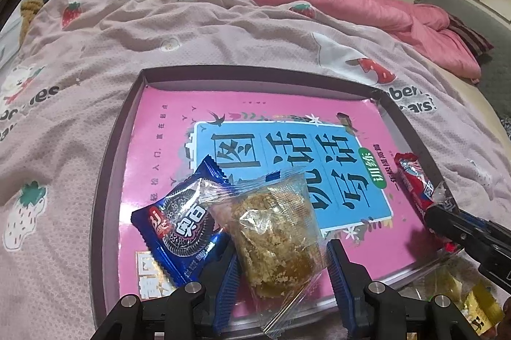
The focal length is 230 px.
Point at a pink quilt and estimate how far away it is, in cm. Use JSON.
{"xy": [420, 26], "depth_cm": 71.2}
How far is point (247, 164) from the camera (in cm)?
17.7
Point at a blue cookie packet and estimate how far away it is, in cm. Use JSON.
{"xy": [181, 237], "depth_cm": 11.2}
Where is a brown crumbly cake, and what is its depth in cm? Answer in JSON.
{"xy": [273, 235], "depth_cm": 9.8}
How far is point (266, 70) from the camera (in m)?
0.218
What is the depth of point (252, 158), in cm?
18.3
